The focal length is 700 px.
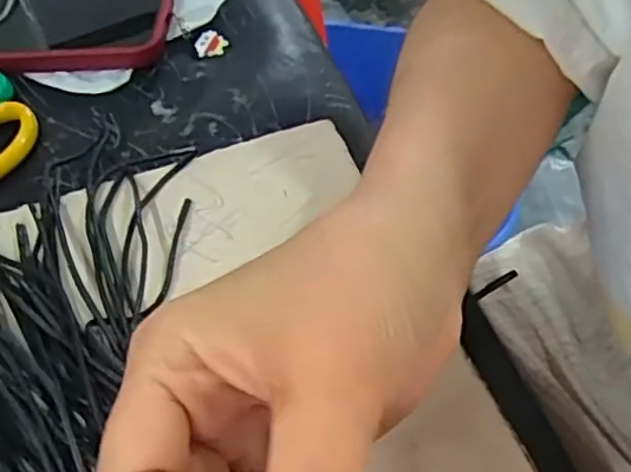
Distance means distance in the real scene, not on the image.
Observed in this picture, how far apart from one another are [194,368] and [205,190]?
7.21 inches

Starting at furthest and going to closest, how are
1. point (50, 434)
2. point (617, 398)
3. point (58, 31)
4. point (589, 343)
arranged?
point (58, 31) > point (589, 343) > point (617, 398) > point (50, 434)

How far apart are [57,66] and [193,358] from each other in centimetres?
33.4

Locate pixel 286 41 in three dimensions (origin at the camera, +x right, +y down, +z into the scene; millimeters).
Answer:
(-19, -125, 453)

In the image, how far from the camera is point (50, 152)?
15.66 inches

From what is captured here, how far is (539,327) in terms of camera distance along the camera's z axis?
1.338ft

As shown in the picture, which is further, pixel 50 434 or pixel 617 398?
pixel 617 398

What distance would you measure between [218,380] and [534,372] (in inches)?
9.97

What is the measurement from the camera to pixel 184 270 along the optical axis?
0.31m

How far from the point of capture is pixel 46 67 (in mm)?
441

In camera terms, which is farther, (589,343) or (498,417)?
(589,343)

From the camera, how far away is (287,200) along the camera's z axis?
33.6 centimetres

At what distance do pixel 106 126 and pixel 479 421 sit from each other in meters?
0.27

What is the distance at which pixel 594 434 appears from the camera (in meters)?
0.35

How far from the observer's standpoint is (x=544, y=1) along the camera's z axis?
285 millimetres

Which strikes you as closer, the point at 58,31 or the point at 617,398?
the point at 617,398

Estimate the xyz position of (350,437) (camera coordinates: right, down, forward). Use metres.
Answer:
(0.007, 0.041, 0.143)

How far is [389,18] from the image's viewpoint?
188.4cm

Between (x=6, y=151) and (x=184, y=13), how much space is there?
0.15 meters

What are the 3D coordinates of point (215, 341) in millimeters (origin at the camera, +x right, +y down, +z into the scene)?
(-24, 25, 166)

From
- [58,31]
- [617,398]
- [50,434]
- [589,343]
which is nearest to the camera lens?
[50,434]

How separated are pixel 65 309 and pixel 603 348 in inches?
10.64

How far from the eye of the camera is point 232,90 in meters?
0.42
